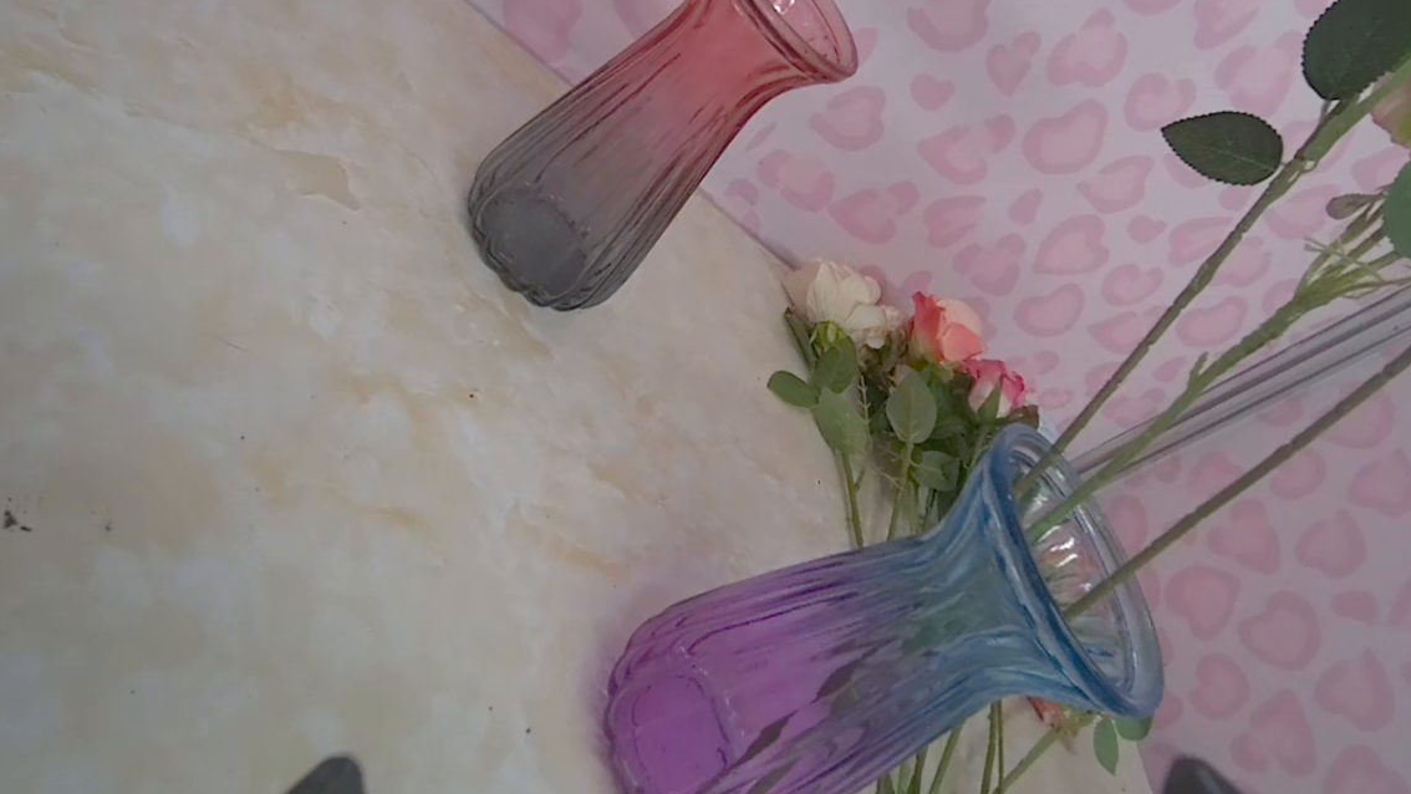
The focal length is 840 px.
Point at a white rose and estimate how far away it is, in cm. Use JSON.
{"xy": [830, 290], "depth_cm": 69.3}
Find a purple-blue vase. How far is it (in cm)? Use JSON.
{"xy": [789, 685], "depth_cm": 33.1}
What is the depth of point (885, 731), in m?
0.317
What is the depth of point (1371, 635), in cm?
77.3
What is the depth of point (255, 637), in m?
0.295
